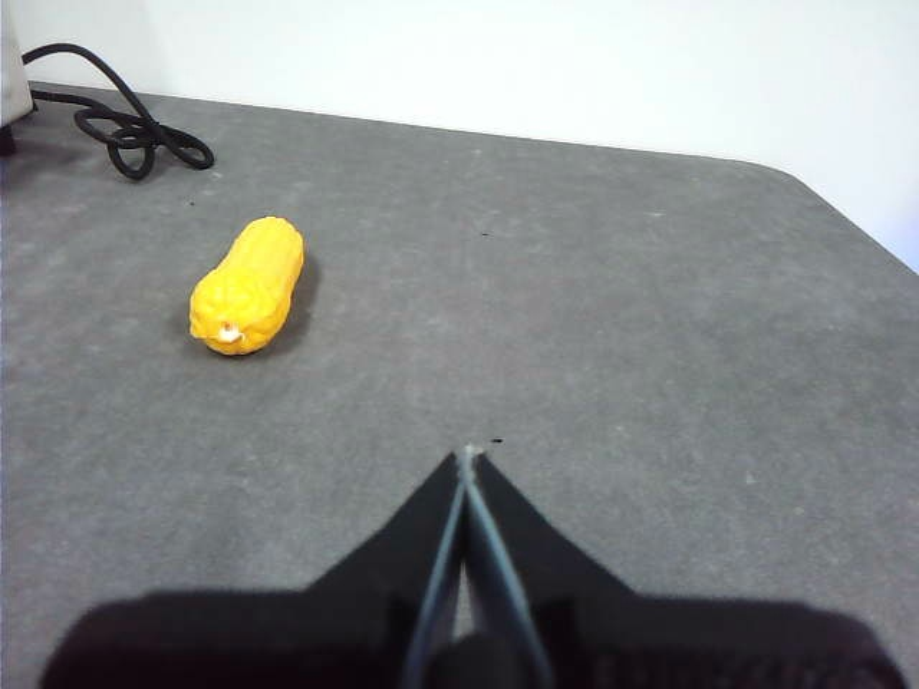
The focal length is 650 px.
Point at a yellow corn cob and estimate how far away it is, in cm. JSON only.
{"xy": [240, 302], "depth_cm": 32.1}
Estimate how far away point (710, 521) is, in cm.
28.7
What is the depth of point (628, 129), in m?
0.752
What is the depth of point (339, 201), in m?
0.526
